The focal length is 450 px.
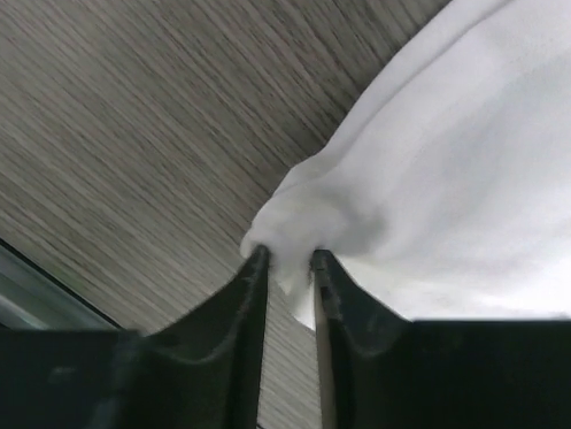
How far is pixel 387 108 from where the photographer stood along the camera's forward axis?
127mm

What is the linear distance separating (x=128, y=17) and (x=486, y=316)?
0.153 metres

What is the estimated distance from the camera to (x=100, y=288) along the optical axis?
0.162 metres

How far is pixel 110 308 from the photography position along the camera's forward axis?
167 mm

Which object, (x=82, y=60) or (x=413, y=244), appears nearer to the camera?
(x=82, y=60)

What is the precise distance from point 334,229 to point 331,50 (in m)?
0.055

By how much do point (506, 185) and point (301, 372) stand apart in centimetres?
10.5

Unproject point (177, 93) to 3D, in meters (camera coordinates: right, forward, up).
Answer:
(-0.030, 0.128, 0.034)

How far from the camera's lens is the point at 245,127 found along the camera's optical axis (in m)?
0.132

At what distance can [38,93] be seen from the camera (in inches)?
5.04

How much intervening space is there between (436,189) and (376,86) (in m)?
0.038

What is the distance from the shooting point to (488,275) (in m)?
0.154

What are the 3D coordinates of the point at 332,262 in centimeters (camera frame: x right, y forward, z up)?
(1.4, 13.2, -1.4)

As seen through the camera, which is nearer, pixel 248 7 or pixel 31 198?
pixel 248 7

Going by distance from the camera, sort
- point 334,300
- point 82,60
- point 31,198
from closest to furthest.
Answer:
point 334,300 < point 82,60 < point 31,198

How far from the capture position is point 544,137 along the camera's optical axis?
13.2cm

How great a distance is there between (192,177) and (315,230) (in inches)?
1.64

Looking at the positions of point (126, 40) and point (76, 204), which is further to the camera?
point (76, 204)

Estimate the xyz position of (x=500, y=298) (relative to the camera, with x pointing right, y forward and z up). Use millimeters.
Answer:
(77, 159, -30)

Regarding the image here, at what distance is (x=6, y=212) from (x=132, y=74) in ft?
0.211

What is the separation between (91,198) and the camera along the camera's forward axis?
0.144 metres

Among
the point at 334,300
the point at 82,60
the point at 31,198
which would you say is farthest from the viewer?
the point at 31,198

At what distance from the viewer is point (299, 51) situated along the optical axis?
0.121 m
